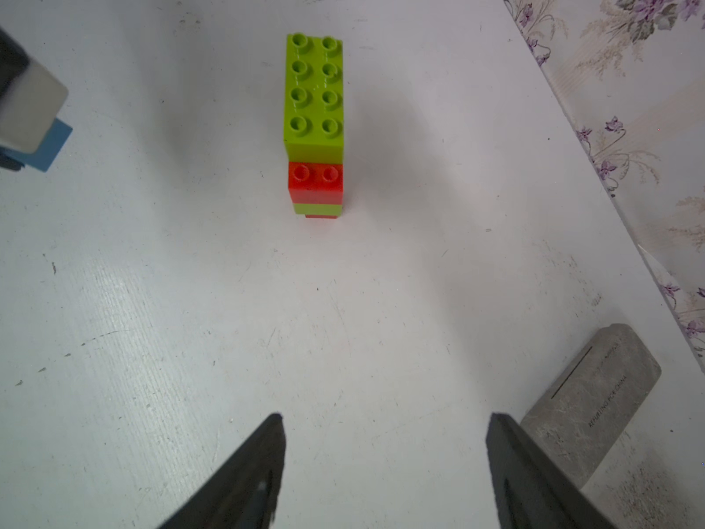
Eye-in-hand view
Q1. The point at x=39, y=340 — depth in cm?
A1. 27.2

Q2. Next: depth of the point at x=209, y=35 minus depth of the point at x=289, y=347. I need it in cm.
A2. 5.0

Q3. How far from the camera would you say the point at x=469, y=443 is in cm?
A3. 28.9

